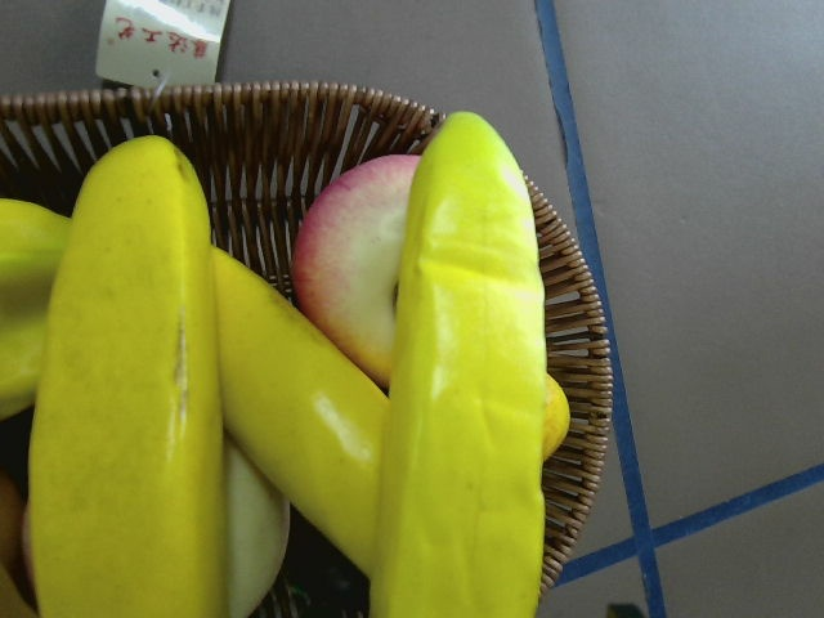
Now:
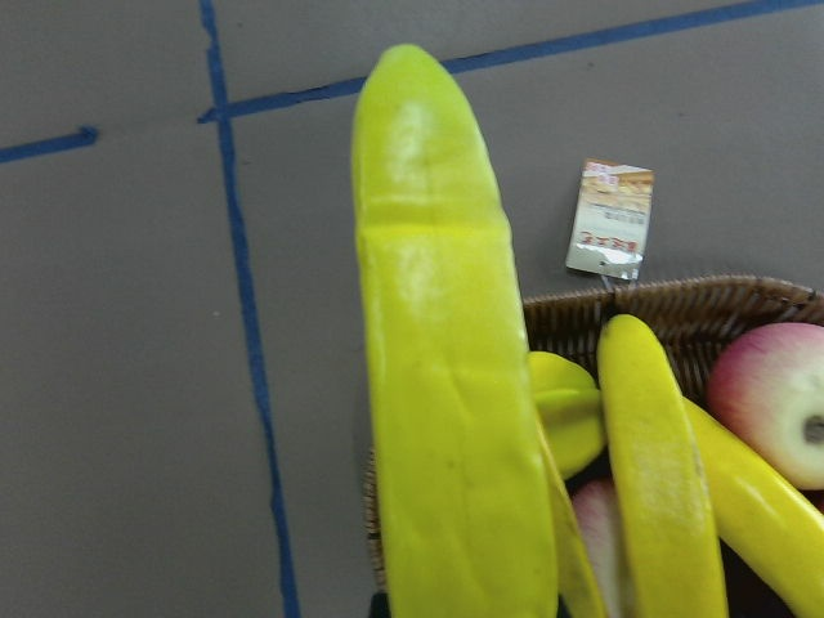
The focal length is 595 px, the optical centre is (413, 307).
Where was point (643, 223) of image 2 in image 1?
[217, 15]
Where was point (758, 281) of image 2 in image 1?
[362, 94]
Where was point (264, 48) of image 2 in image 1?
out of view
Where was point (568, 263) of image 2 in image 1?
[99, 69]
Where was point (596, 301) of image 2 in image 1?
[99, 114]
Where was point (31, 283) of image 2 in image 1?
out of view
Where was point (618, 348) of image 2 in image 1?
[104, 178]
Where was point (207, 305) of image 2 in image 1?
out of view
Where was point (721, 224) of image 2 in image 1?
[341, 34]
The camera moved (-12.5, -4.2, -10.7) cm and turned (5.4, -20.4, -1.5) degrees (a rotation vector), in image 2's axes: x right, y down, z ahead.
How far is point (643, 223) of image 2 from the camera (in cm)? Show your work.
Match in image 1: (217, 15)
Lens distortion: small
Corrected for the turn = (217, 15) rotated by (-5.4, 20.4, 1.5) degrees = (445, 92)
Parallax in x = 445 - 643 = -198 px
Pixels from centre = 445 - 413 = 32 px
Depth = (focal length * move right - pixels from centre * move ahead) / parallax = (595 * (-12.5) - 32 * (-10.7)) / (-198) = (-7437.5 - (-342.4)) / (-198) = -7095.1 / (-198) = 35.8 cm
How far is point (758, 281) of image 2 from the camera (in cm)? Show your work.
Match in image 1: (362, 94)
Lens distortion: small
Corrected for the turn = (362, 94) rotated by (-5.4, 20.4, 1.5) degrees = (582, 151)
Parallax in x = 582 - 758 = -176 px
Pixels from centre = 582 - 413 = 169 px
Depth = (focal length * move right - pixels from centre * move ahead) / parallax = (595 * (-12.5) - 169 * (-10.7)) / (-176) = (-7437.5 - (-1808.3)) / (-176) = -5629.2 / (-176) = 32.0 cm
